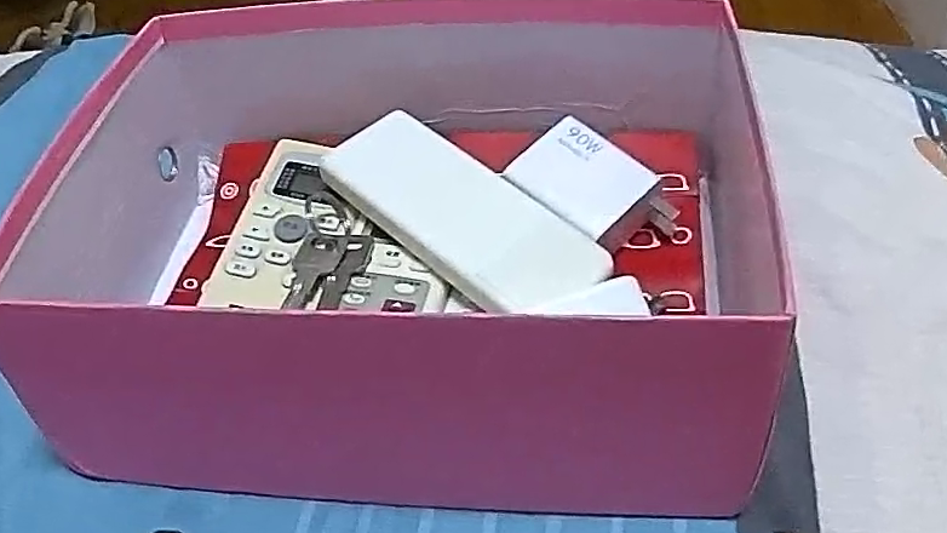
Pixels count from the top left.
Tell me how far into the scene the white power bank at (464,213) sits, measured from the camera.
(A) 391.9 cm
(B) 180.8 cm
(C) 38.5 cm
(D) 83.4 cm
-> (C) 38.5 cm
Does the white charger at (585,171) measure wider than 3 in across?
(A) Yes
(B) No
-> (B) No
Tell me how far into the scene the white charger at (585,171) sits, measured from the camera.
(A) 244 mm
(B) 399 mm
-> (B) 399 mm
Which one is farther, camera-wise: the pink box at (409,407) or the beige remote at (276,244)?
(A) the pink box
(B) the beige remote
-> (B) the beige remote
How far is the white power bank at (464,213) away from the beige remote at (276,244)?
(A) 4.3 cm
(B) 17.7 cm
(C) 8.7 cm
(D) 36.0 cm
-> (C) 8.7 cm
